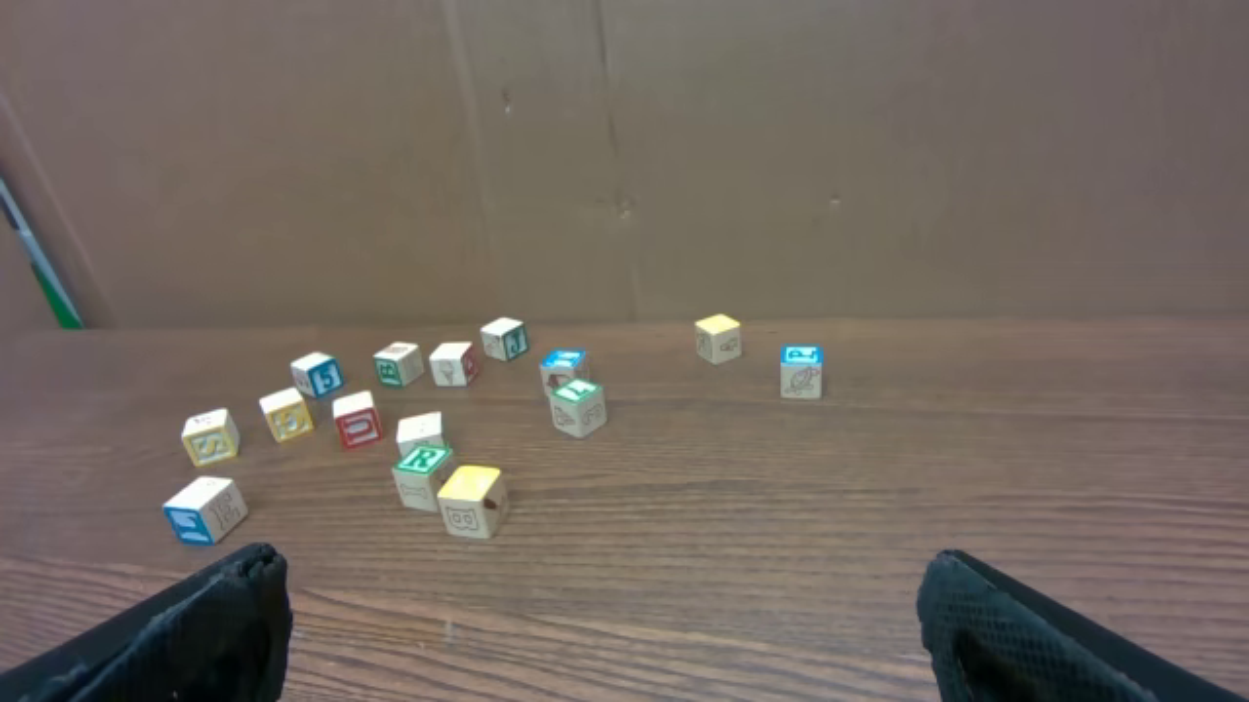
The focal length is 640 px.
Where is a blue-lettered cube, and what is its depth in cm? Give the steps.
Position in the image: (801, 357)
Edge pixels: (802, 346), (802, 398)
Size in pixels = 398 - 346 = 52 px
True size ≈ 4.0 cm
Depth = focal length × true size / size in pixels = 640 × 4.0 / 52 = 49.2 cm
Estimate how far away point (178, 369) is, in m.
0.69
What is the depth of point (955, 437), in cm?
41.5
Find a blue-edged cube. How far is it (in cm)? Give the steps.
Position in the image: (566, 363)
Edge pixels: (541, 376), (586, 358)
Size in pixels = √((586 - 541)² + (376 - 358)²) = 48 px
True size ≈ 4.0 cm
Depth = focal length × true size / size in pixels = 640 × 4.0 / 48 = 53.3 cm
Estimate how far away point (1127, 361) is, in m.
0.47
